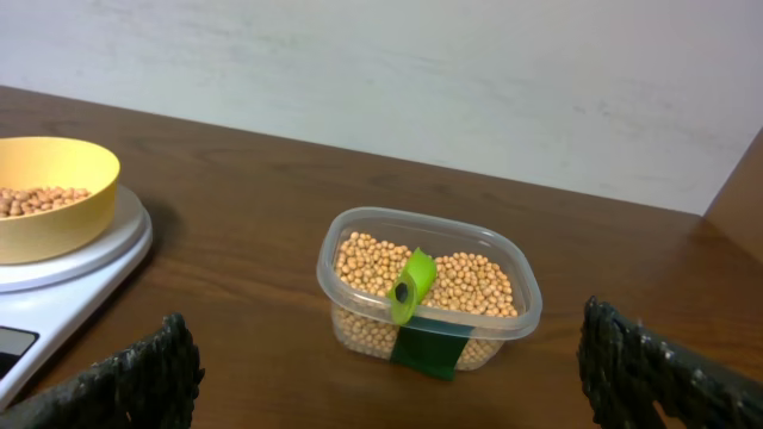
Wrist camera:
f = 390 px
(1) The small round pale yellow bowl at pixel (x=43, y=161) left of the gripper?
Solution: Yes
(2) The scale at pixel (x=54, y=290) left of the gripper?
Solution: Yes
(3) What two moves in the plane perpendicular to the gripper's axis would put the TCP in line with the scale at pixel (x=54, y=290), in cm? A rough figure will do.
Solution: 22 cm to the left; 9 cm down
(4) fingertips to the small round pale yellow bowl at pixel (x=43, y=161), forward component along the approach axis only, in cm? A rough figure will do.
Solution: 22 cm
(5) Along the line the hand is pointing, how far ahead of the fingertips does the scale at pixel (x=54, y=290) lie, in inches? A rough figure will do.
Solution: 6 in
